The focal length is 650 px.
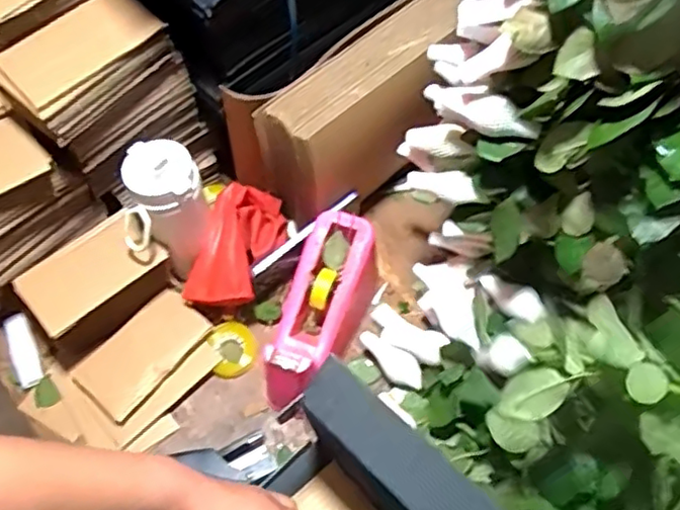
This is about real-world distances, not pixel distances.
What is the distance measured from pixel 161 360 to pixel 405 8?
0.469 metres

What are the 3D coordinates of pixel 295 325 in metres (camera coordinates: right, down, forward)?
(-0.048, 0.077, 0.710)

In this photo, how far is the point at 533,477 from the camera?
585 mm

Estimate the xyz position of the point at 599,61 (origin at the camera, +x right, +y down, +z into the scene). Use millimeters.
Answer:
(187, -140, 474)

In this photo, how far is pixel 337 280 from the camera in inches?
26.82

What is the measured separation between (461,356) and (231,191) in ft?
1.018

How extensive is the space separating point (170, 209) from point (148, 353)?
0.182 m

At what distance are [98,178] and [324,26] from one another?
28.9 centimetres

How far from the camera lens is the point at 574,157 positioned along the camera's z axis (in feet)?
1.684

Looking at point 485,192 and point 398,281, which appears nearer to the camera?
point 485,192

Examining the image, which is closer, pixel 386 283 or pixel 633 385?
pixel 633 385

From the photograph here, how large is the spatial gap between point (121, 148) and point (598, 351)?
0.498 meters

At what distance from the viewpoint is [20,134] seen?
645 millimetres

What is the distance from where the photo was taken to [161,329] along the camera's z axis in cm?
74.1

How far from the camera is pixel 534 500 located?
57.4cm

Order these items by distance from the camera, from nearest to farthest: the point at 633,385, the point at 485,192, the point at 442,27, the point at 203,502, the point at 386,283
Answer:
the point at 633,385
the point at 203,502
the point at 485,192
the point at 442,27
the point at 386,283

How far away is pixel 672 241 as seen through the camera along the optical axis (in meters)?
0.504

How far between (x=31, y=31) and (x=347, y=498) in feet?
1.766

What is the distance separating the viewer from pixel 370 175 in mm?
780

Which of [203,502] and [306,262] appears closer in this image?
[203,502]

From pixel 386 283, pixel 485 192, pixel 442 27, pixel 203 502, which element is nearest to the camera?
pixel 203 502

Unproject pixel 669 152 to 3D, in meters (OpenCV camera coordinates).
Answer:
(0.239, -0.075, 0.478)

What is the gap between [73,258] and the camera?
2.289 feet
